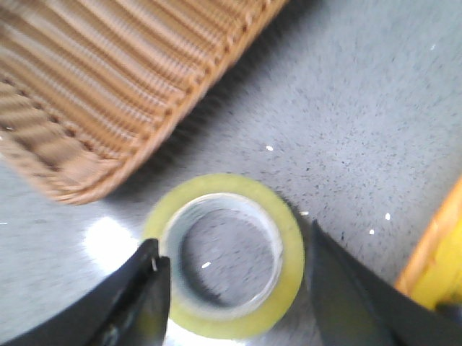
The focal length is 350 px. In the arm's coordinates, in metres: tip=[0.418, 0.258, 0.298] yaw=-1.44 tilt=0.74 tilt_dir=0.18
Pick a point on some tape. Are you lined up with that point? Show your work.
Tape: at (244, 322)
Going straight down, the gripper lands at: (248, 287)
Offset right in the image ≈ -0.003 m
Offset up in the image ≈ -0.022 m
Image right, in the arm's axes = (cos(yaw), sin(yaw)) = (cos(-1.44), sin(-1.44)) = (0.130, -0.991)
Image up, in the arm's axes = (-sin(yaw), cos(yaw)) = (0.991, 0.130)
Move = offset right × image right + offset up × image up = -0.003 × (0.130, -0.991) + (-0.022) × (0.991, 0.130) = (-0.022, 0.000) m
Goal = tip + move = (0.418, 0.258) + (-0.022, 0.000) = (0.396, 0.258) m
Length of the move = √((-0.022)² + 0.000²) = 0.022 m
Lined up (within 0.02 m)? 0.022 ≥ 0.02, so no
